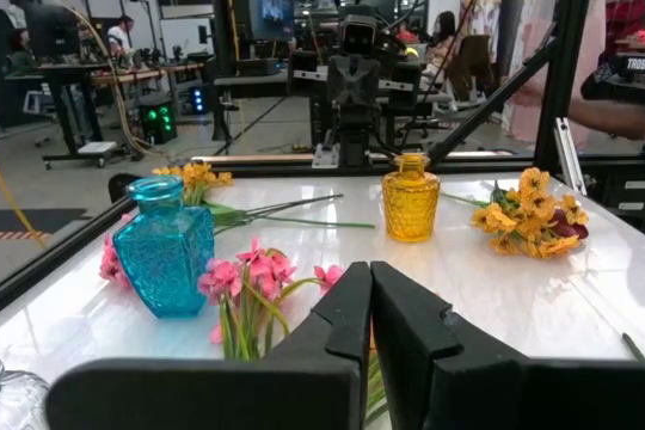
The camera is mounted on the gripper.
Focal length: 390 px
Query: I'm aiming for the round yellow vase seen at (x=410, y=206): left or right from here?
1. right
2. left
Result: 1. right
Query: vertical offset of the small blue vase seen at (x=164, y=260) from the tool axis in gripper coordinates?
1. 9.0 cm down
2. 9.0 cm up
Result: 1. 9.0 cm down
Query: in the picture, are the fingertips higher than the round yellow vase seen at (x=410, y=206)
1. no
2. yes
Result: 1. no
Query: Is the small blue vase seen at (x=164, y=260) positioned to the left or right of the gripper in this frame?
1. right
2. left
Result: 2. left
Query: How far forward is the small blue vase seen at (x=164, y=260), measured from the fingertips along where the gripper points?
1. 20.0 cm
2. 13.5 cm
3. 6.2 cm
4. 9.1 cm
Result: 1. 20.0 cm
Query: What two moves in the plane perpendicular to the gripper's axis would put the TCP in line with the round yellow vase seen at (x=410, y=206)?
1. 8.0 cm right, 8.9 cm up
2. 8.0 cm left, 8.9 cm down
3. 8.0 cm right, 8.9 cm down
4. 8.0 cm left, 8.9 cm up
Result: 3. 8.0 cm right, 8.9 cm down
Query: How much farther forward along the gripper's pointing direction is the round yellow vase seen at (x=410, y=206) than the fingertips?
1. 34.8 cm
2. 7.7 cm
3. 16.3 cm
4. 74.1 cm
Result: 1. 34.8 cm
